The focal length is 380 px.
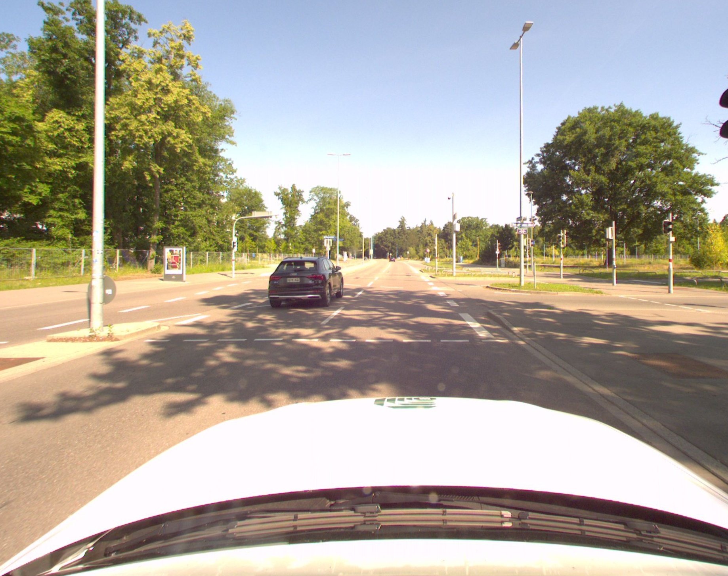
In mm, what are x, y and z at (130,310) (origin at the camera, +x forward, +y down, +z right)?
(12803, 619, -7133)

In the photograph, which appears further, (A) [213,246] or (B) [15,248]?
(A) [213,246]

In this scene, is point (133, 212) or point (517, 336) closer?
point (517, 336)

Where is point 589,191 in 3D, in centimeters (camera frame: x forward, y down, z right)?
(4646, -1236, 2956)

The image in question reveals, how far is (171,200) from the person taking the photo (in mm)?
42509

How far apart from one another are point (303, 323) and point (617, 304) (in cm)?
1006

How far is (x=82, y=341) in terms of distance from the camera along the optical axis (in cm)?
780

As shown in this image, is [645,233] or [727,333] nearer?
[727,333]

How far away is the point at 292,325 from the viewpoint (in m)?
8.82

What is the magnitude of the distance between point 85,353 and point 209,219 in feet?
150

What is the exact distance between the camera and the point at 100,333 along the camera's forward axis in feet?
26.6

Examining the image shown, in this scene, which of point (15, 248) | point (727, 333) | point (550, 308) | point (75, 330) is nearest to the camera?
point (727, 333)

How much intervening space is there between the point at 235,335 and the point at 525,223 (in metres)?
14.7

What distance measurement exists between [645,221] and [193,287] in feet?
142

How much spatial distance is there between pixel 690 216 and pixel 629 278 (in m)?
24.4

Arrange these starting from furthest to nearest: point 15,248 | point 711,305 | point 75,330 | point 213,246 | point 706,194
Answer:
point 213,246 > point 706,194 > point 15,248 > point 711,305 > point 75,330

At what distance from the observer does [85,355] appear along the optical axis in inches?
268

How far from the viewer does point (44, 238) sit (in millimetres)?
29779

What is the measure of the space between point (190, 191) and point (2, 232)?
16.8 m

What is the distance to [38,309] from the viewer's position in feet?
46.6

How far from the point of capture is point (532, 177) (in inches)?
1855

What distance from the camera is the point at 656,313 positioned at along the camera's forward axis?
9.06m

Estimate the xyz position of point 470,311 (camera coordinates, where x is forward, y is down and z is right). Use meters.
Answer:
(10.36, 0.62, 2.96)
